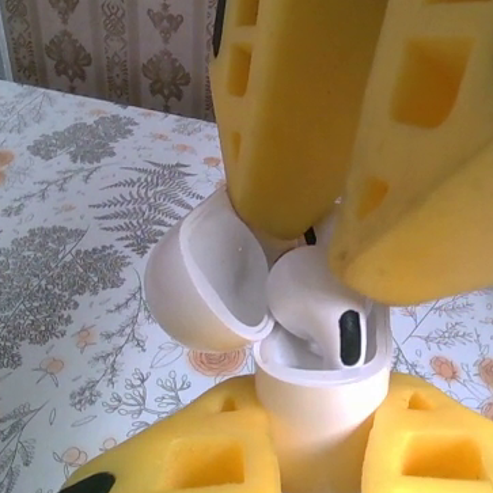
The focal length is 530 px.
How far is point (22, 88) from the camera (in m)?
0.67
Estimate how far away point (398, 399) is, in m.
0.08
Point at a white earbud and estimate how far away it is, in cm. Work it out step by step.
Location: (313, 306)
Edge pixels: (279, 260), (364, 361)
Apparent size = sqrt((364 - 279)^2 + (361 - 260)^2) = 132 px
Real size: about 2.0 cm
Distance = focal length * real size / apparent size = 530 * 2.0 / 132 = 8.0 cm
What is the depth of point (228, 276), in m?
0.08
